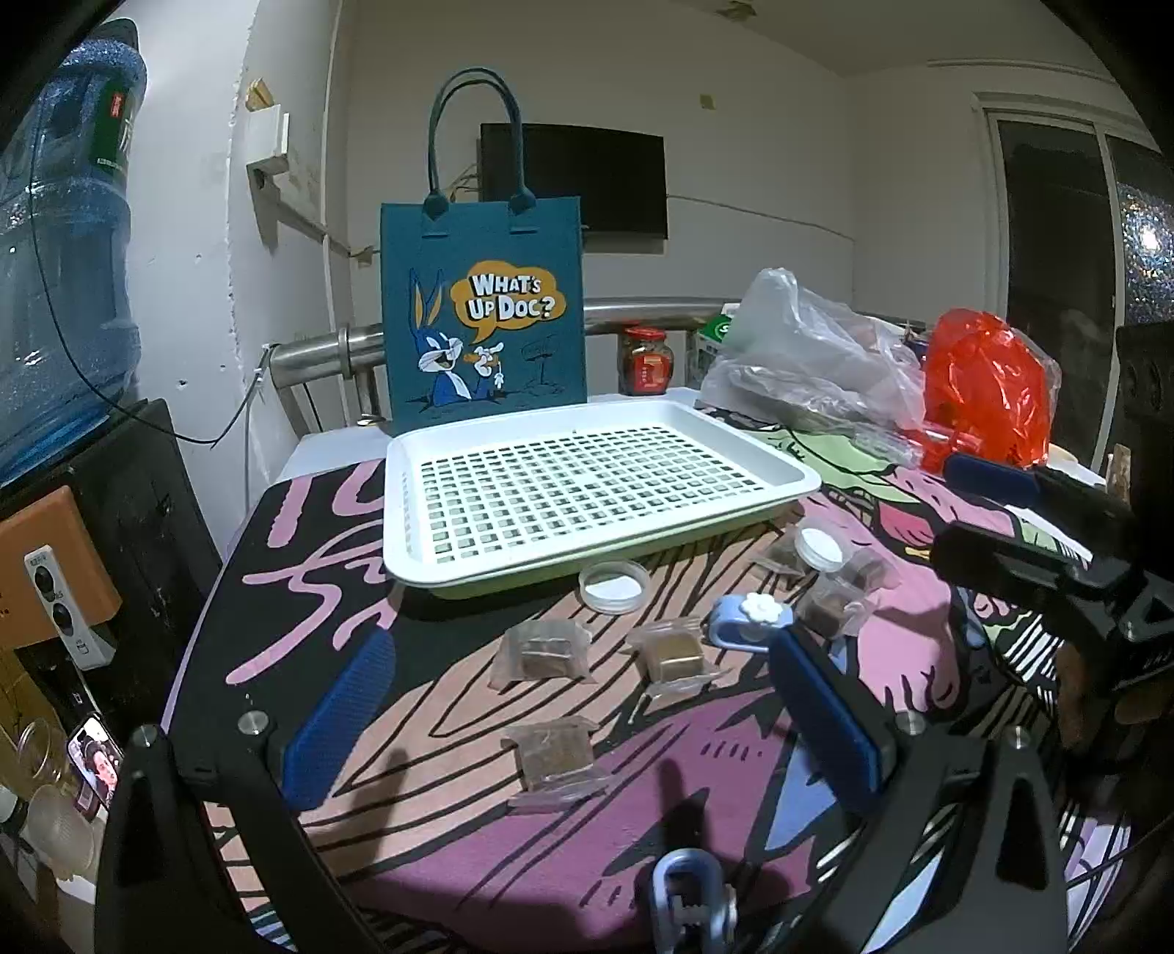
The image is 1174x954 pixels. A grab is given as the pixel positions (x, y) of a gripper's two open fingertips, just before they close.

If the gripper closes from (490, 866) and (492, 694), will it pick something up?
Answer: No

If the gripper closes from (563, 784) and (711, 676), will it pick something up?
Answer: No

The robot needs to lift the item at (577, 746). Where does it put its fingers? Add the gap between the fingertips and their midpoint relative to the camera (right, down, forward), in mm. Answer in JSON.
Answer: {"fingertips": [[558, 691], [574, 864]], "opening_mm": 84, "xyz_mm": [-7, 109, 156]}

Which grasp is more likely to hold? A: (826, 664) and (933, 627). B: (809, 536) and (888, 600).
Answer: B

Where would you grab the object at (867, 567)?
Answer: [[787, 602], [893, 579]]

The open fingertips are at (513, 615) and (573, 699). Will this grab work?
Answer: No

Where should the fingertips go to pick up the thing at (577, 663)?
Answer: [[544, 616], [577, 695]]

